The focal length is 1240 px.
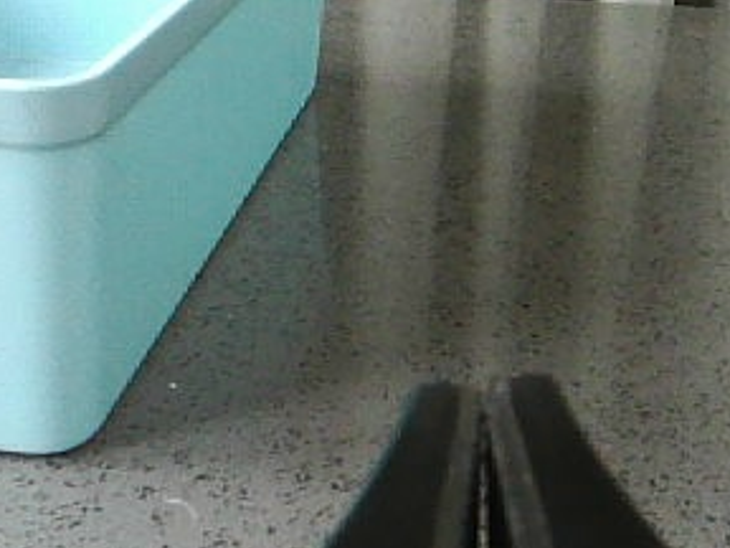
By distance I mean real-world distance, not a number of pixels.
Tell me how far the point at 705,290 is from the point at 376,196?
0.449ft

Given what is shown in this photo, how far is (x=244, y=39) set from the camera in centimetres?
43.0

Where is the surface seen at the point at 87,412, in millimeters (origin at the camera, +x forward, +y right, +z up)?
(338, -70, -35)

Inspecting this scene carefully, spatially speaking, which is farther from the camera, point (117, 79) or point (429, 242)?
point (429, 242)

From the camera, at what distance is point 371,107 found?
577mm

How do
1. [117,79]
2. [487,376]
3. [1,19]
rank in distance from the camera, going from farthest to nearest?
1. [1,19]
2. [487,376]
3. [117,79]

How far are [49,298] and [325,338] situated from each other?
10.1cm

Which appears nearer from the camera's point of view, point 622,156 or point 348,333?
point 348,333

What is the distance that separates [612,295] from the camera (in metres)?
0.42

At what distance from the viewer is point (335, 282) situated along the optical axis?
42.5 cm

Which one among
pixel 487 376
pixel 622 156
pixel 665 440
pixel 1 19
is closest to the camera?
pixel 665 440

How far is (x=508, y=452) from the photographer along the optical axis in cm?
9.8

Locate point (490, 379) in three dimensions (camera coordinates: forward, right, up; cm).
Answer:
(37.2, 3.7, -3.1)

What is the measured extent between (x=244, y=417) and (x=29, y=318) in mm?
68

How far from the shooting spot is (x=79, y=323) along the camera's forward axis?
12.77 inches

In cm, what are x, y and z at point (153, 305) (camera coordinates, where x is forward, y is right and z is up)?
(37.7, -6.1, -0.9)

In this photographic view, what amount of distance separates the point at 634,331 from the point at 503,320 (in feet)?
0.14

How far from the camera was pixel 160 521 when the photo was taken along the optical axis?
0.32 m

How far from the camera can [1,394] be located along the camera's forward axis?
12.84 inches

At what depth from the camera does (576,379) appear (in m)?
0.37

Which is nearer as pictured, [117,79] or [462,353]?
[117,79]

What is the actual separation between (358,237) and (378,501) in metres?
0.37

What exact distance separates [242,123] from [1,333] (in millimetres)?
157
